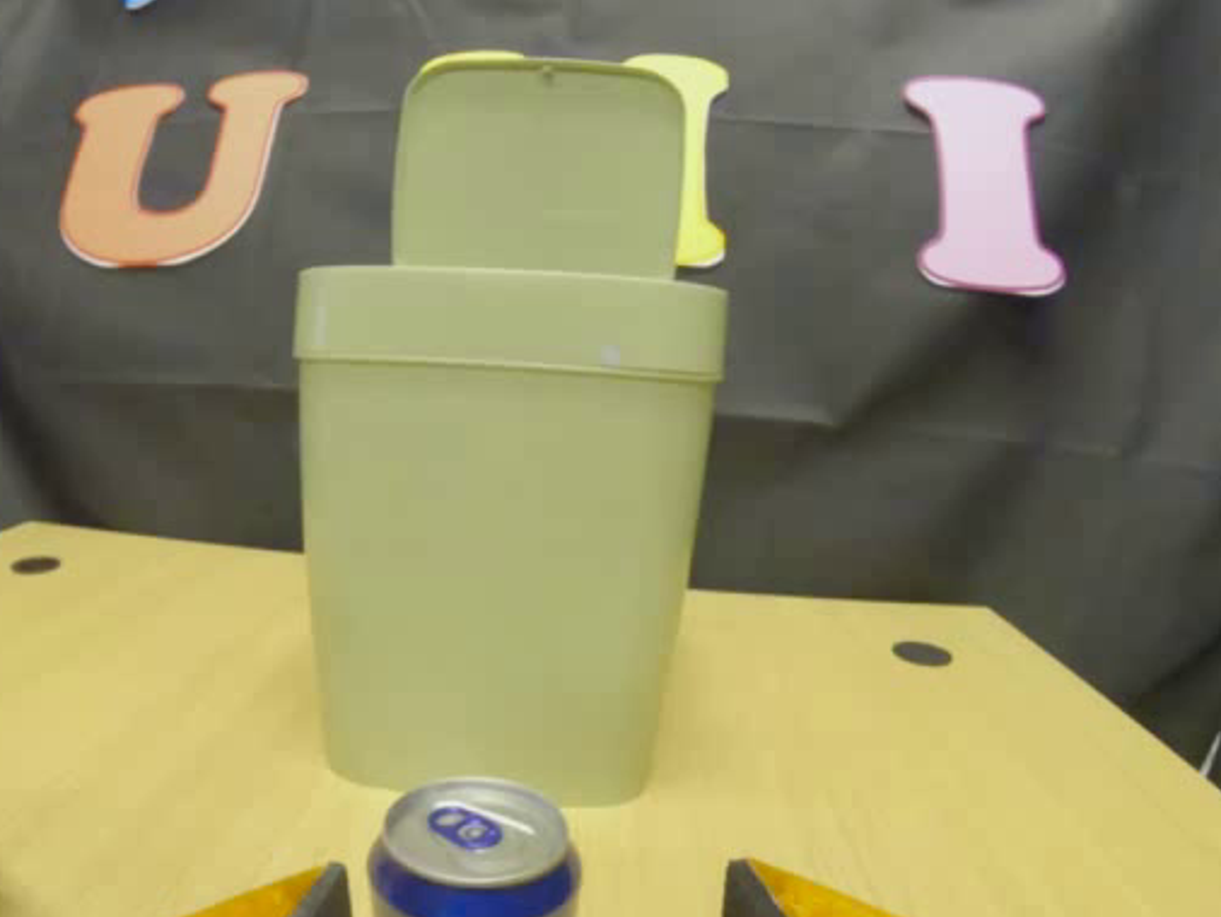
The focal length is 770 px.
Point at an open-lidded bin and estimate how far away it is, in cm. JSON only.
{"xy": [515, 353], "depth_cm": 32.3}
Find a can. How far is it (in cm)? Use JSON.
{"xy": [474, 853], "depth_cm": 19.6}
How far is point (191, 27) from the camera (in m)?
0.70
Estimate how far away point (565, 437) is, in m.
0.34
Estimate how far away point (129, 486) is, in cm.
83.2
